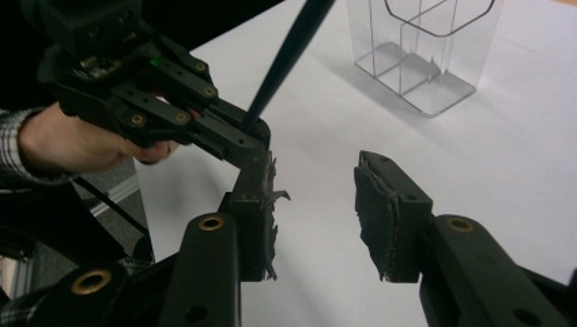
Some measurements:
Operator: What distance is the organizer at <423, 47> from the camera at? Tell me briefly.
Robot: Somewhere near 9.1 inches.
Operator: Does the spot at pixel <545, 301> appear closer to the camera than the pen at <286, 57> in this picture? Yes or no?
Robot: Yes
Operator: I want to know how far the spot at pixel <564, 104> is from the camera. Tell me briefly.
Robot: About 9.8 inches from the camera.
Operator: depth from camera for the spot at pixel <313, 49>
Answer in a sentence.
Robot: That's 15.5 inches.
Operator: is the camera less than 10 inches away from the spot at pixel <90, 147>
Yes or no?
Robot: Yes
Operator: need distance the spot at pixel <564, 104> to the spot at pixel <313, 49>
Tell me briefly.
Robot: approx 10.5 inches
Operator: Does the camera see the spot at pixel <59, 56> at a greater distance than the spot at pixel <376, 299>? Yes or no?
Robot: No
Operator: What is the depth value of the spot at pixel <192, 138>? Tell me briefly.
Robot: 6.4 inches or so.
